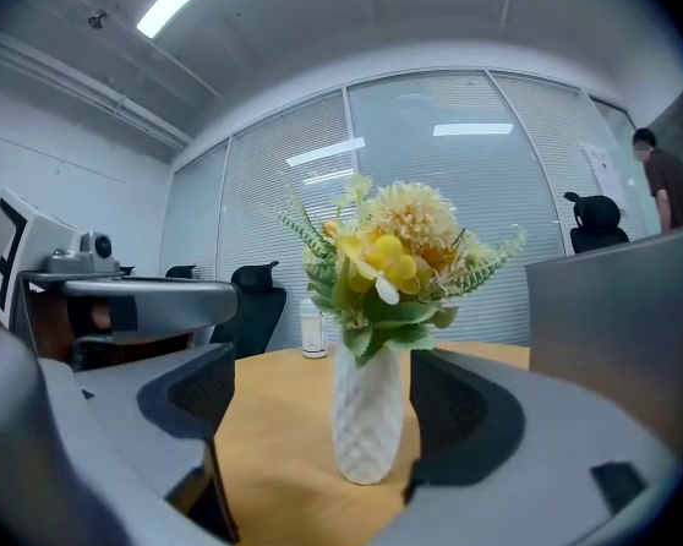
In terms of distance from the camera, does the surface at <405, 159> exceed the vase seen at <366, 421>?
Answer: yep
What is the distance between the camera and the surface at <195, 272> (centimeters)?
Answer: 124.9 cm
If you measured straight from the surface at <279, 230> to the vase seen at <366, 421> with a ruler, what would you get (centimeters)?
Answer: 105.1 cm
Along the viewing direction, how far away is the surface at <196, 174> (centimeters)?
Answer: 137.4 cm
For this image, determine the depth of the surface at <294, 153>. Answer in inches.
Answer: 41.5 in
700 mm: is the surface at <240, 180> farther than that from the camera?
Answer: yep
